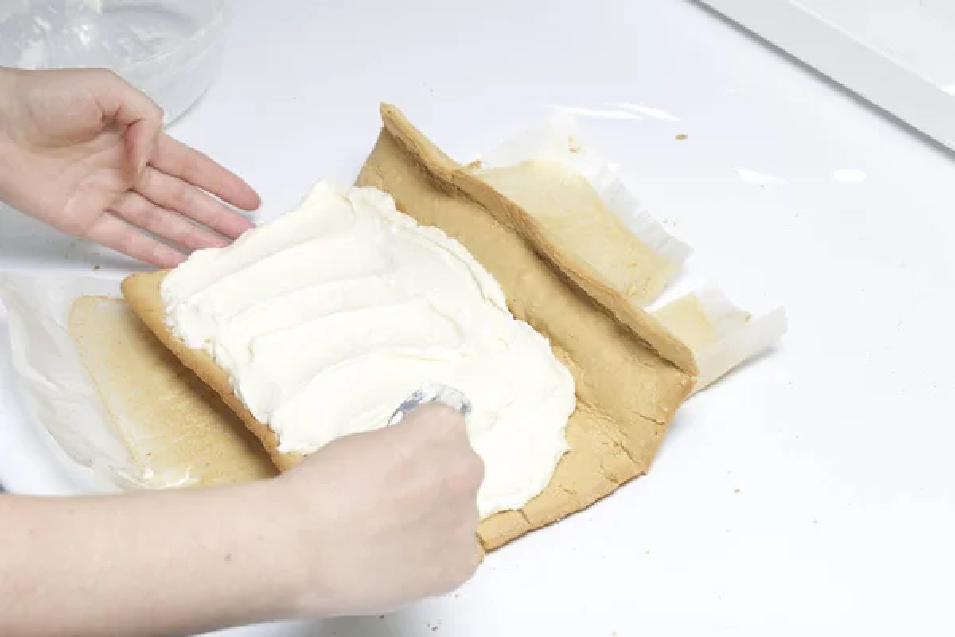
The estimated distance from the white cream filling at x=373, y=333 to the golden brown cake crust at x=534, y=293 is 10.1 centimetres.
